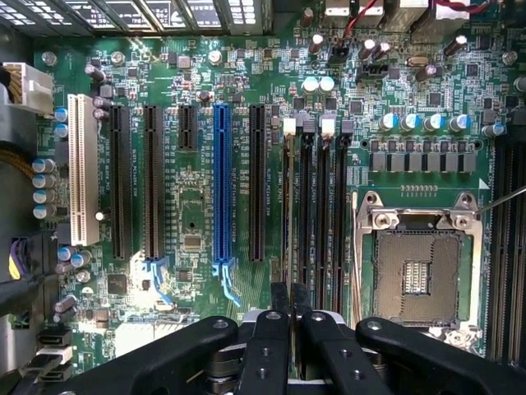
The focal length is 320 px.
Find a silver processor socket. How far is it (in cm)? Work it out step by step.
Pixel: (414, 276)
Opposite edges: (414, 325), (419, 231)
Size in pixels = sqrt((419 - 414)**2 + (325 - 231)**2) = 94 px
True size ~ 5.7 cm
Distance = focal length * true size / size in pixels = 320 * 5.7 / 94 = 19.4 cm
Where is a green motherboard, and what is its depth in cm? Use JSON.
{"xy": [197, 206], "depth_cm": 19.3}
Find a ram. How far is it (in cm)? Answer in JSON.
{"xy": [286, 215], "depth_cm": 19.0}
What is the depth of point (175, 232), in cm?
19.5
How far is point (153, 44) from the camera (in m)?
0.188
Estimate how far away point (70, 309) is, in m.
0.195
